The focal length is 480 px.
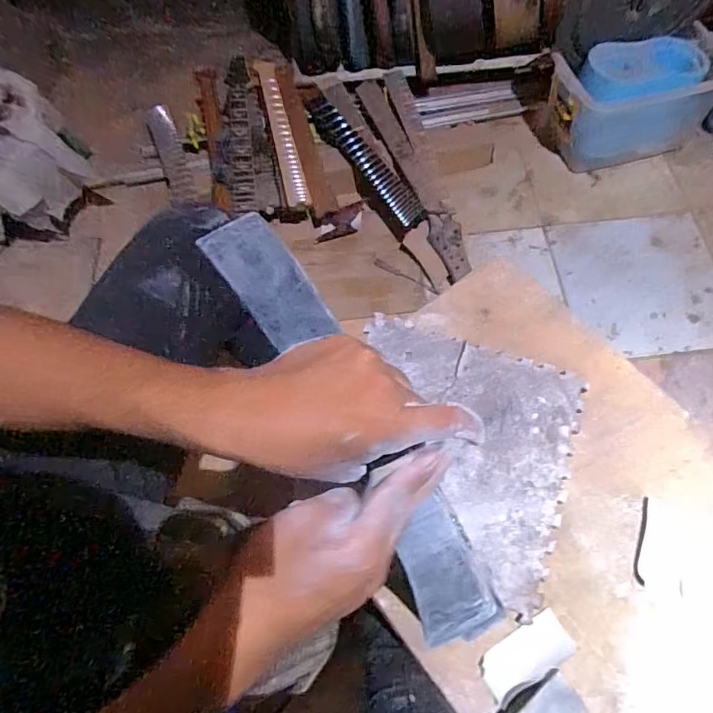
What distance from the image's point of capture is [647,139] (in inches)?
46.34

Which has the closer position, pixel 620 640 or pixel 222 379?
pixel 222 379

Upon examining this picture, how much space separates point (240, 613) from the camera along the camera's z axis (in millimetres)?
265

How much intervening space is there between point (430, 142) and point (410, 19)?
32.2cm

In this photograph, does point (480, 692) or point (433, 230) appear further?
point (433, 230)

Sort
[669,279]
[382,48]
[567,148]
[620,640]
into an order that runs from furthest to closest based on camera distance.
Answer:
[382,48], [567,148], [669,279], [620,640]

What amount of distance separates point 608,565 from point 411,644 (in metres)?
0.240

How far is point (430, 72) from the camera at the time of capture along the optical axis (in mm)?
1399

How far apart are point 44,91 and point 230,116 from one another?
0.396 m

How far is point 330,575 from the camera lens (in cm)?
26.9

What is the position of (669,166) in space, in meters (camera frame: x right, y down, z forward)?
(0.849, -0.512, 1.186)

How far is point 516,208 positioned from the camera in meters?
1.230

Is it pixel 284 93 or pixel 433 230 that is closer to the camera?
pixel 433 230

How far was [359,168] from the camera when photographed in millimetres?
1259

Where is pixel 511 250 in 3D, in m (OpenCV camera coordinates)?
(0.404, -0.273, 1.186)

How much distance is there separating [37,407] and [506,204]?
118.0cm

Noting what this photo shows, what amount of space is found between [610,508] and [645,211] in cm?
94.4

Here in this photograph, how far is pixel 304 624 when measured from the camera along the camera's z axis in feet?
0.899

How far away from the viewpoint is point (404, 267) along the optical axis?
3.874ft

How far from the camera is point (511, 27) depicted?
1275mm

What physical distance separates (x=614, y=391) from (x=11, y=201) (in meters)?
1.306

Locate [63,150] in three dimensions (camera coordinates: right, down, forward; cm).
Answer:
(-66.1, -47.9, 120.9)

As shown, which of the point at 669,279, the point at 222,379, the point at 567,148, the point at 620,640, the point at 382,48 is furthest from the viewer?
the point at 382,48
